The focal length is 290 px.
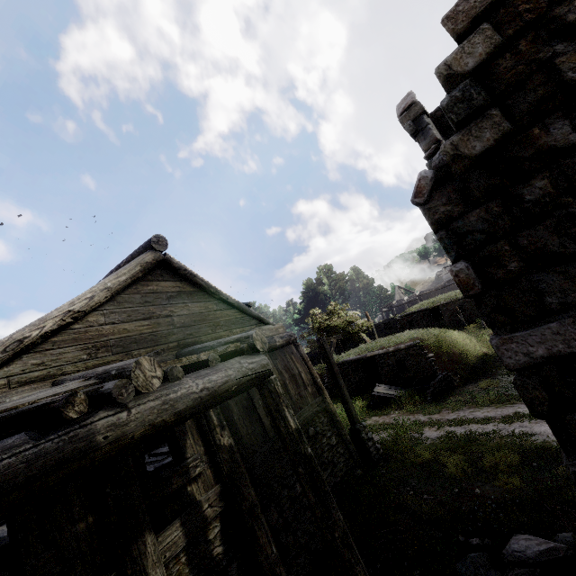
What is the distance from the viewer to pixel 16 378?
4.38 metres

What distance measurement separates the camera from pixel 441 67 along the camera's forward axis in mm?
3182

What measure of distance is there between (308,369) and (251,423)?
3475mm

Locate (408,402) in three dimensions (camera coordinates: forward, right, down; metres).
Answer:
(16.11, 6.72, 6.42)

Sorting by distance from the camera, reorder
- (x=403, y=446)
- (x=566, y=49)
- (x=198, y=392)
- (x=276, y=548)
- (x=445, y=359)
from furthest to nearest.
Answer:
(x=445, y=359)
(x=403, y=446)
(x=276, y=548)
(x=198, y=392)
(x=566, y=49)

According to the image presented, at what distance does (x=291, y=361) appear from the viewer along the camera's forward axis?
973 centimetres

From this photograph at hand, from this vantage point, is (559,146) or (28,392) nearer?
(559,146)

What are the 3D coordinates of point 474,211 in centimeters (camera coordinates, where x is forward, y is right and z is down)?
(308, 199, -81)

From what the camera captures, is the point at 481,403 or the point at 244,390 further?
the point at 481,403

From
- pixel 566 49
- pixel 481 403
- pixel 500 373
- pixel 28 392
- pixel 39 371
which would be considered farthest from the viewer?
pixel 500 373

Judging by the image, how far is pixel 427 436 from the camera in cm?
1062

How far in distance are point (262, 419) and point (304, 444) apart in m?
2.71

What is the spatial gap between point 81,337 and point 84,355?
332 mm

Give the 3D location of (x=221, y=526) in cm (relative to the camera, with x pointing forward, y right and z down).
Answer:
(549, -126, 455)

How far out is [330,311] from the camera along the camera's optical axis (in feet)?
109

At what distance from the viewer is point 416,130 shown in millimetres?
7051

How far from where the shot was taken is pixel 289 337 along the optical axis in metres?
10.2

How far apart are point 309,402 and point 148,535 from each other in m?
5.85

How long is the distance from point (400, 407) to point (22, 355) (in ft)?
53.9

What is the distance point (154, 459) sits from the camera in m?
10.8

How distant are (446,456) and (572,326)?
8.64 metres

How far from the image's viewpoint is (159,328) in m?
6.58
